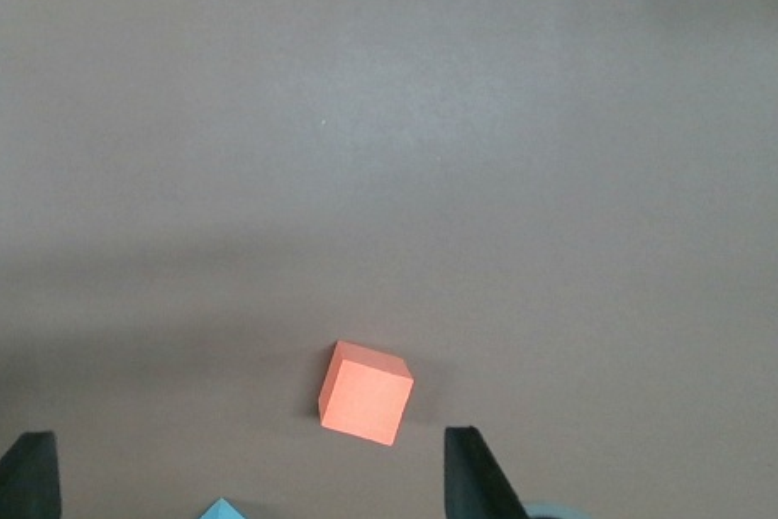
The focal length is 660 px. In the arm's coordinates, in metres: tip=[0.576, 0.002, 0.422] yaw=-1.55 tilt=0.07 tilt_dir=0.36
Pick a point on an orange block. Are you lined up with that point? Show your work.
Orange block: at (370, 382)
Going straight down, the gripper lands at: (292, 242)
Offset right in the picture ≈ 0.063 m
Offset up in the picture ≈ -0.110 m
Picture right, in the arm's axes = (cos(yaw), sin(yaw)) = (cos(-1.55), sin(-1.55)) = (0.021, -1.000)
Picture up, in the arm's axes = (-sin(yaw), cos(yaw)) = (1.000, 0.021)
Move = offset right × picture right + offset up × picture up = 0.063 × (0.021, -1.000) + (-0.110) × (1.000, 0.021) = (-0.109, -0.065) m
Goal = tip + move = (0.576, 0.002) + (-0.109, -0.065) = (0.467, -0.063) m
Length of the move = √((-0.109)² + (-0.065)²) = 0.127 m
Lined up (within 0.02 m)? 0.127 ≥ 0.02, so no
